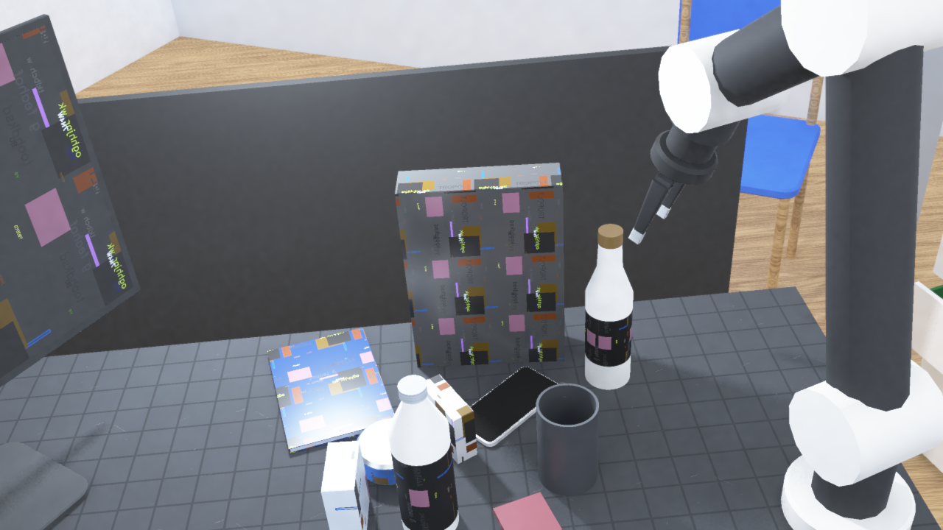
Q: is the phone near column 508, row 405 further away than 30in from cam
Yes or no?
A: Yes.
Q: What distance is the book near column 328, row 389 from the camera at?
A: It's about 49.4in away.
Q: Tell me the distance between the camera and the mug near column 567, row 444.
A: It's about 41.0in away.
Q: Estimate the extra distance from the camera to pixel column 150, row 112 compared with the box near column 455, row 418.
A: My estimate is 15.1in.
